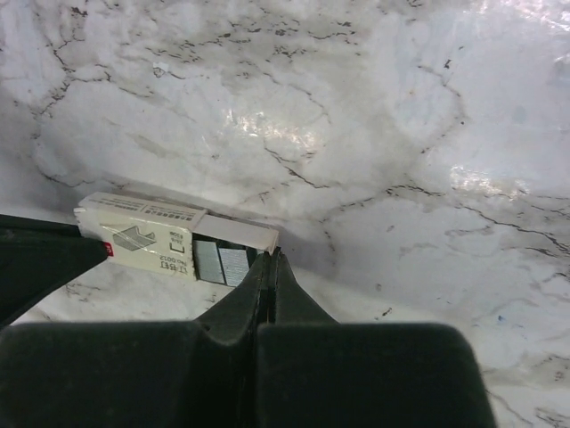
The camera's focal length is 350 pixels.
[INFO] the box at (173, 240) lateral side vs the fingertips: Left.
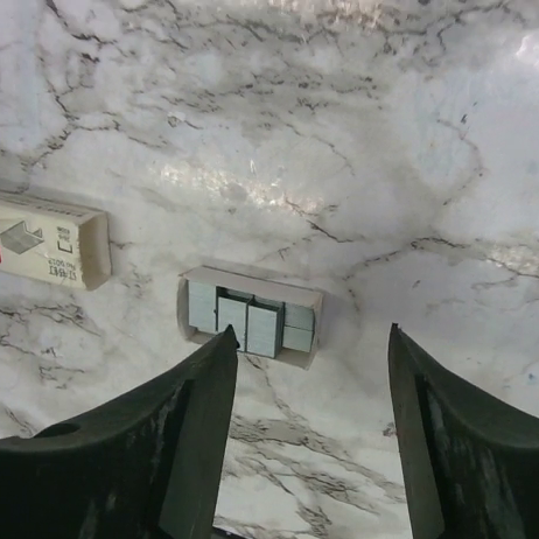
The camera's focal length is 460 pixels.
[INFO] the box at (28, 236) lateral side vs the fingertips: Left.
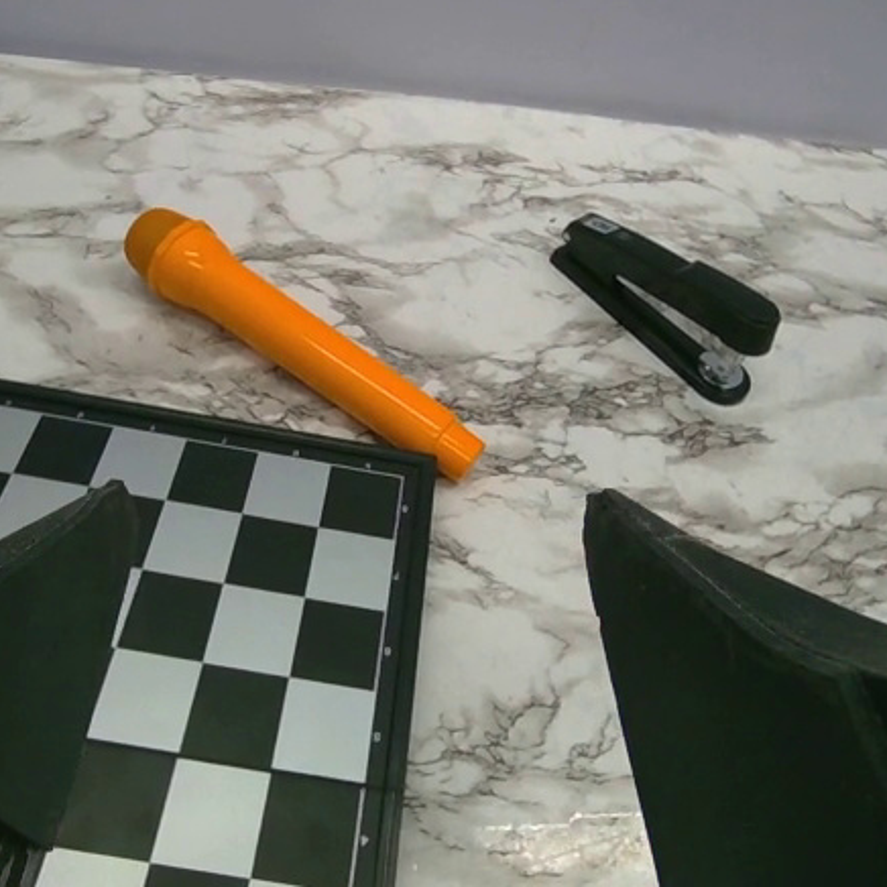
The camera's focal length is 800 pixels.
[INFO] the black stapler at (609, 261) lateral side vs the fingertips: Right.
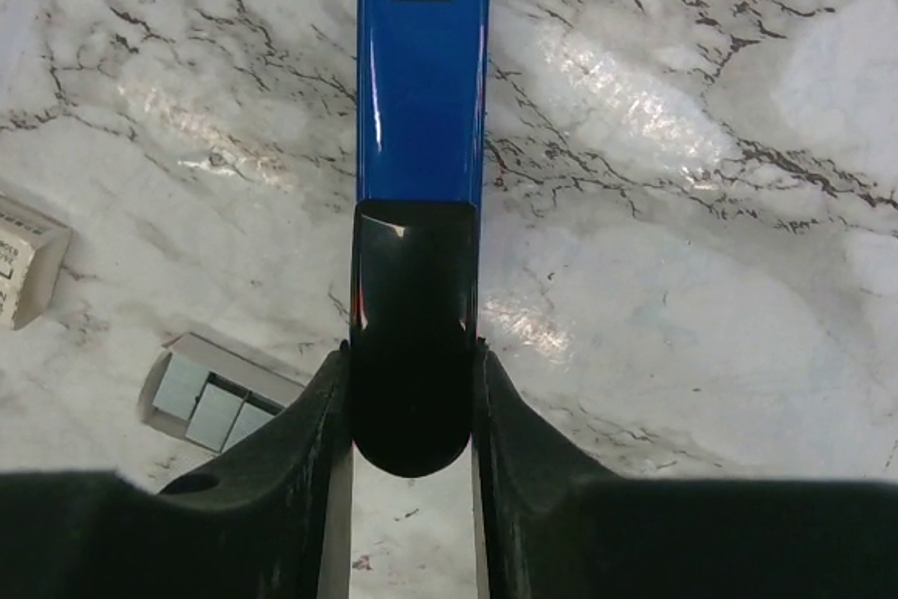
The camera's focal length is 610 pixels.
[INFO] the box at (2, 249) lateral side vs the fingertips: Left.
